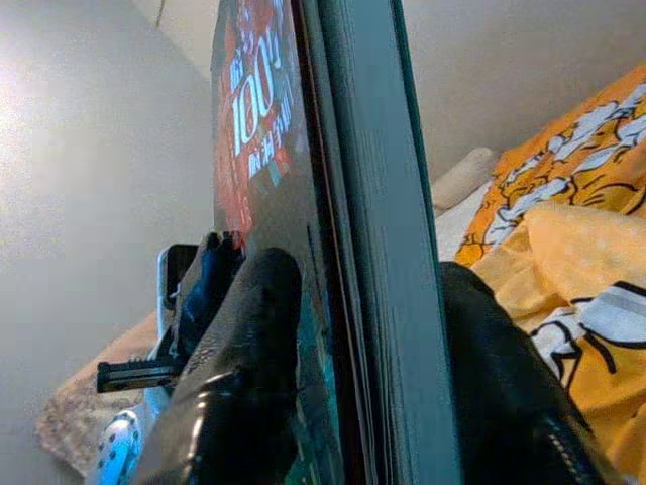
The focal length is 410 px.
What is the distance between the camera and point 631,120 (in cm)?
82.6

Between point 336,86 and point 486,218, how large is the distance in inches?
41.35

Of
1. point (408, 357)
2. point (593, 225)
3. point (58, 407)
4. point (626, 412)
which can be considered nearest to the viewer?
point (408, 357)

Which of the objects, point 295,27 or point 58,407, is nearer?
point 295,27

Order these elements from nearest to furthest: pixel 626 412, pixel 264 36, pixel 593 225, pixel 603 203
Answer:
pixel 264 36, pixel 626 412, pixel 593 225, pixel 603 203

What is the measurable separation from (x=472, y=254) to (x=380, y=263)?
90.5 cm

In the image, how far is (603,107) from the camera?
1.021 metres

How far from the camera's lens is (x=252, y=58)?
13.0 centimetres

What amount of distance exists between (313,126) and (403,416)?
5.1 centimetres

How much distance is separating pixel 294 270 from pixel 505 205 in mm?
1001

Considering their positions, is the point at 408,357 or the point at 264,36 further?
the point at 264,36

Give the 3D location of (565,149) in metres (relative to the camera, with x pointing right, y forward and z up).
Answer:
(0.587, 0.990, 0.220)

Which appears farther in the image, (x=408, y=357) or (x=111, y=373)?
(x=111, y=373)

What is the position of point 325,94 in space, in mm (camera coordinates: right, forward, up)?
(0, 74, 26)

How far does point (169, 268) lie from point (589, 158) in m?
0.853

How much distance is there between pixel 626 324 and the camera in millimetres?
317

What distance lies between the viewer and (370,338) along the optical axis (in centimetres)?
6.7

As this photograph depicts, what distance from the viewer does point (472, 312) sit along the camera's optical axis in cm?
7.7

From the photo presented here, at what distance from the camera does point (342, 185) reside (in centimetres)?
7.1

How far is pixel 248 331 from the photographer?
0.232 ft

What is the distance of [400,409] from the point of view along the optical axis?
0.209ft

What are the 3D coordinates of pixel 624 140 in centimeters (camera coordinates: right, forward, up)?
(56.5, 76.7, 18.6)

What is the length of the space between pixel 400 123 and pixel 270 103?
55 mm
